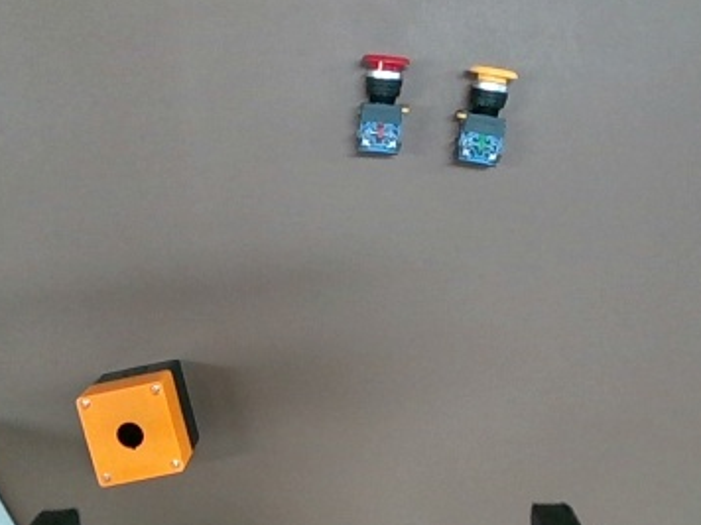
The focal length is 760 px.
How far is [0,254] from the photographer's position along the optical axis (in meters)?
0.653

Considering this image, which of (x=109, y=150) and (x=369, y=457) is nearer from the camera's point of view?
(x=109, y=150)

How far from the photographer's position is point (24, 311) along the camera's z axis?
0.661 m

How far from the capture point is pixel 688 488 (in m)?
0.682

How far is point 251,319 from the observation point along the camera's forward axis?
660 mm

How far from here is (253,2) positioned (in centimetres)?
61.4

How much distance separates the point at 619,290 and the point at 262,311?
1.005ft

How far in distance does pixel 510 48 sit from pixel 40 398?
50.3 cm

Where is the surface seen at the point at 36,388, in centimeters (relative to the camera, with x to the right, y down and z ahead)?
(-27.5, 11.0, 67.2)

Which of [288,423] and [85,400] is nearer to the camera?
[85,400]

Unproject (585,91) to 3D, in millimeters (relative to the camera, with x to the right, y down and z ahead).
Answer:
(194, -142, 622)

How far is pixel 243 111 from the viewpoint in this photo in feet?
2.065

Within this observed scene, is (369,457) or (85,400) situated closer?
(85,400)

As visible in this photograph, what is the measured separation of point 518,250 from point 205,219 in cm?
26.7

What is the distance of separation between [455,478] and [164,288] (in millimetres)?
307

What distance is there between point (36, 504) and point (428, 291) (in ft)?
1.313

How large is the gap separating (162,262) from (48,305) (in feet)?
0.353

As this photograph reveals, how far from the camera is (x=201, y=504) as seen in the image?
0.690 meters

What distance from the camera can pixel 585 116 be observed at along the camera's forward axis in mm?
626

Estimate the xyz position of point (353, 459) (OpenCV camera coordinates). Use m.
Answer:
(0.003, 0.174, 0.681)

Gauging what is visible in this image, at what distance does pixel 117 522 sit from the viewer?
2.273 ft
